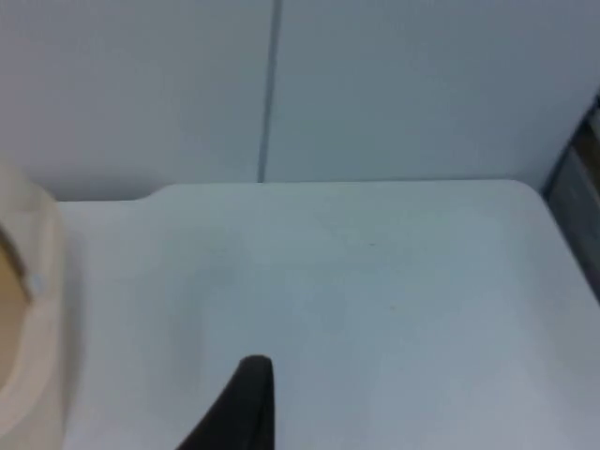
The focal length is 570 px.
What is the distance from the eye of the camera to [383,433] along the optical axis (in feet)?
1.718

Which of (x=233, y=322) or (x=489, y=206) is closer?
(x=233, y=322)

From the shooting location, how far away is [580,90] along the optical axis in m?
0.684

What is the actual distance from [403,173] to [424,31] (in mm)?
207

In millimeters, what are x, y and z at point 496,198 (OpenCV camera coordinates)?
(261, -57, 758)

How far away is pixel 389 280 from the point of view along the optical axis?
0.644m

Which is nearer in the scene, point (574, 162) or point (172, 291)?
point (172, 291)

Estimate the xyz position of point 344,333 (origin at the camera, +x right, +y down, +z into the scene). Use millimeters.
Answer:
(47, 95, 592)

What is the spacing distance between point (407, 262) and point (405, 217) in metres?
0.073

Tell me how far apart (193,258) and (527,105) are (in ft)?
1.428

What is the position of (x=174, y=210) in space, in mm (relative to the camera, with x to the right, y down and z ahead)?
(-148, -37, 683)

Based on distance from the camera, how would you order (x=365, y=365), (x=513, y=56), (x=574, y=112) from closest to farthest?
1. (x=365, y=365)
2. (x=513, y=56)
3. (x=574, y=112)

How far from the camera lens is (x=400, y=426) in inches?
20.88

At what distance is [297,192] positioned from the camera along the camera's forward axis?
72.6 centimetres

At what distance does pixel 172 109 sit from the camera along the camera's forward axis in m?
0.630

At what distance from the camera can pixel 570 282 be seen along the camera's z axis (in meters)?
0.671

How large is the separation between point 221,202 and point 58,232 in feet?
0.840

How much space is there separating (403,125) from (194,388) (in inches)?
15.30

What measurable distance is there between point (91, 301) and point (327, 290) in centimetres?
24.6

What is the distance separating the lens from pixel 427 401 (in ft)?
1.803

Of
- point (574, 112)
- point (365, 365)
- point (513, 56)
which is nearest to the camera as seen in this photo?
point (365, 365)

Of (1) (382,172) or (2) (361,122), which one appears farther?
(1) (382,172)

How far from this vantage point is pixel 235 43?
22.69 inches
